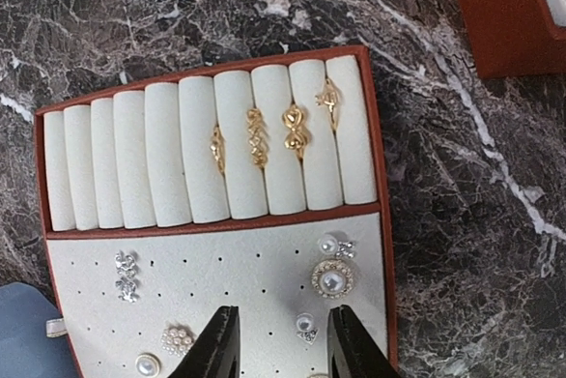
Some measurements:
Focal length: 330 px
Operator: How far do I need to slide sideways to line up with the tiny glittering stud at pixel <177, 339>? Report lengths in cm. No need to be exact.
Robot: left 4
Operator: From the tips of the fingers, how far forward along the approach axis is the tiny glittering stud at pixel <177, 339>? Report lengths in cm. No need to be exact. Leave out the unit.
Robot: 1
